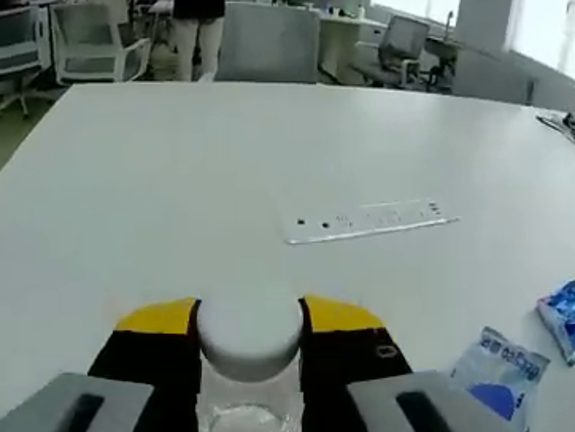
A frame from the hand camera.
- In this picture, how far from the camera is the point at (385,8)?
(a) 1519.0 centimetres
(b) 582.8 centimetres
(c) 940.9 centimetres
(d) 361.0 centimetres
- (d) 361.0 centimetres
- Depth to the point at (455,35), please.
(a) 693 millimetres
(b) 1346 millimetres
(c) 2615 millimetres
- (c) 2615 millimetres
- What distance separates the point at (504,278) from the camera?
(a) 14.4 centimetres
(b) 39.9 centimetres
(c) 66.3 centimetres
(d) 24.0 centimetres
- (b) 39.9 centimetres
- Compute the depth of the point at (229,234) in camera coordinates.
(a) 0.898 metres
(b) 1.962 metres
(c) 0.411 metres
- (c) 0.411 metres
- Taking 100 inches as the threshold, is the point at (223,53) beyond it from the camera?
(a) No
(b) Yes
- (a) No
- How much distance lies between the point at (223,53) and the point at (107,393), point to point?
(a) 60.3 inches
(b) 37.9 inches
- (a) 60.3 inches
